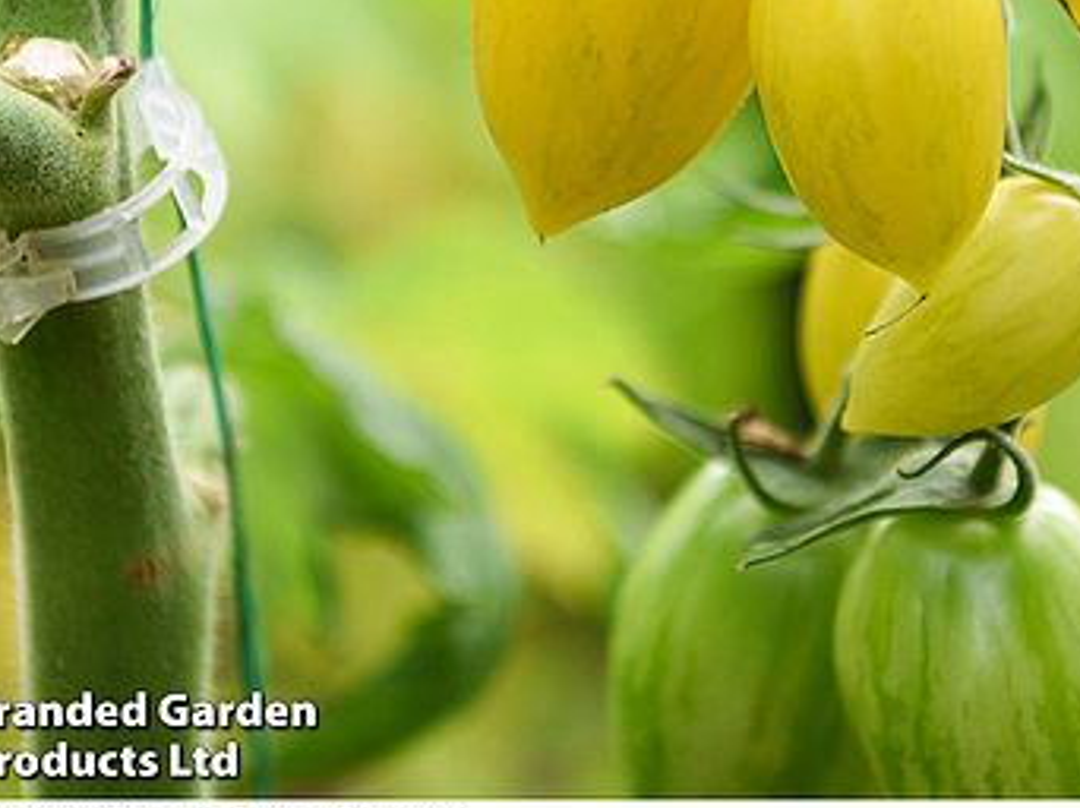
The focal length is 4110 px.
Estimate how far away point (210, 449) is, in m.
0.45
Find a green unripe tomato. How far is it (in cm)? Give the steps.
Pixel: (727, 658)
Edges: (699, 471), (753, 793)
Apparent span = √((753 - 699)² + (793 - 471)²) = 326 px
Actual span ≈ 3.5 cm
Distance from the camera = focal length · actual span / apparent span = 4110 · 3.5 / 326 = 44.1 cm
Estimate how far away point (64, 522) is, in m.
0.41
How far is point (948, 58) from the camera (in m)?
0.34
